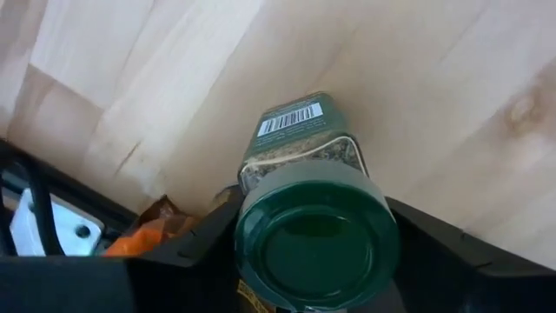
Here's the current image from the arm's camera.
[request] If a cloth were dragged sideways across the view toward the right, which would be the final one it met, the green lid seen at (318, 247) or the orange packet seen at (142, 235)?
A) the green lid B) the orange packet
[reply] A)
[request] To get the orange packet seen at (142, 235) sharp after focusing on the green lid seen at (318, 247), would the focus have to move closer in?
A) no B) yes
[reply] A)
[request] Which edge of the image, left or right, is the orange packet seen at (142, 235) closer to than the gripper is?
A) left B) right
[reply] A)
